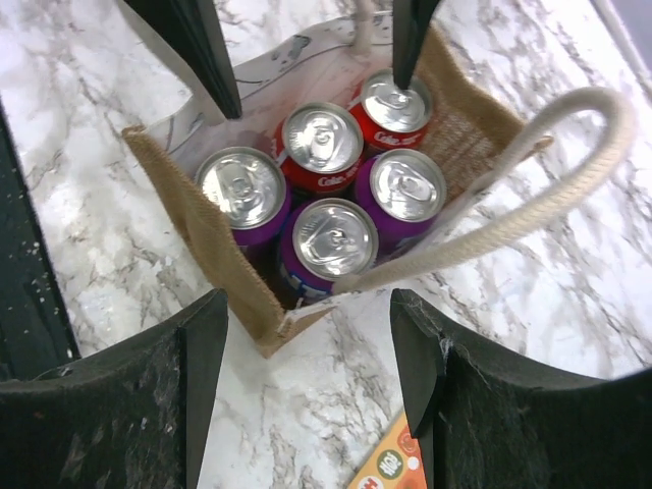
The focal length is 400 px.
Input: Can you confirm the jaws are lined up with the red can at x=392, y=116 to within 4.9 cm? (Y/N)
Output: N
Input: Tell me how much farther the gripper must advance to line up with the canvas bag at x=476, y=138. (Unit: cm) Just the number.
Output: 16.5
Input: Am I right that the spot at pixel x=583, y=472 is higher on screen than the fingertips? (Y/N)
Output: N
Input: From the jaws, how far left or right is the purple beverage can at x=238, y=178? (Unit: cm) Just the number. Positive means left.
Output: 4.7
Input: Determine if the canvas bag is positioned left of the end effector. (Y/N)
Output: N
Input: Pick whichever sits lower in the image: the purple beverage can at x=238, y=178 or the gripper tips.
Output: the gripper tips
